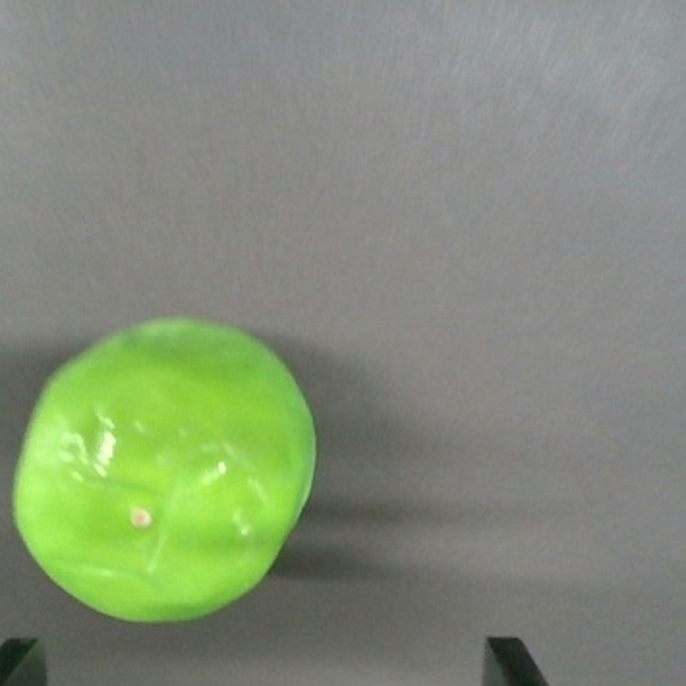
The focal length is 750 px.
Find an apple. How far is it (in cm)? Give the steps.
Location: (163, 470)
Edge pixels: (37, 405), (291, 532)
Size in pixels = √((291 − 37)² + (532 − 405)²) = 284 px
True size ≈ 6.7 cm
Depth = focal length × true size / size in pixels = 750 × 6.7 / 284 = 17.7 cm
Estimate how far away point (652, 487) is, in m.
0.235
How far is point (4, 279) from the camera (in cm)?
22.5
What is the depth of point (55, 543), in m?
0.164
